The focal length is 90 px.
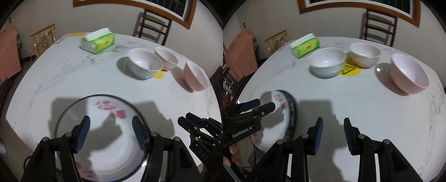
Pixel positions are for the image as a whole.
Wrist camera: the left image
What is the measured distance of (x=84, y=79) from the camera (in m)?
0.25

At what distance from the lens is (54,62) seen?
0.981 feet

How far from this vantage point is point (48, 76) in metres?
0.26

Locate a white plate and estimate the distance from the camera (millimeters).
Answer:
(106,158), 147 millimeters

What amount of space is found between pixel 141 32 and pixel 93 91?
958mm

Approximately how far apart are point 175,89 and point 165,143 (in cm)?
27.9

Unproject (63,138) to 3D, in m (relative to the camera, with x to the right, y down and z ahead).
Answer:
(-0.046, 0.041, 0.066)

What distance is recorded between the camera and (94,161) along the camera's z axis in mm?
142

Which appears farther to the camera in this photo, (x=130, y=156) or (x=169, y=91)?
(x=169, y=91)

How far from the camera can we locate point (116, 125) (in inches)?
7.12

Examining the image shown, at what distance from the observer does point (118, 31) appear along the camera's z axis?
87.6 centimetres

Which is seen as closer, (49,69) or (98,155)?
(98,155)

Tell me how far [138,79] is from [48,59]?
1.388ft

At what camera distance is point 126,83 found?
25.2cm

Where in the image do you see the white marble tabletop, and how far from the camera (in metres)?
(69,78), 0.253 metres

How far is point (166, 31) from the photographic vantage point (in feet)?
2.32

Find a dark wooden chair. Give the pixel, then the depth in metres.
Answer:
[153,27], 0.736 metres

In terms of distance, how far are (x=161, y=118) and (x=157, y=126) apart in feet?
0.09

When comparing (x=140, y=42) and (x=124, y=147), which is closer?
(x=124, y=147)

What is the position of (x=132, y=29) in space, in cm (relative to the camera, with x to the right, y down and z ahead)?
(27.0, -82.1, 82.7)
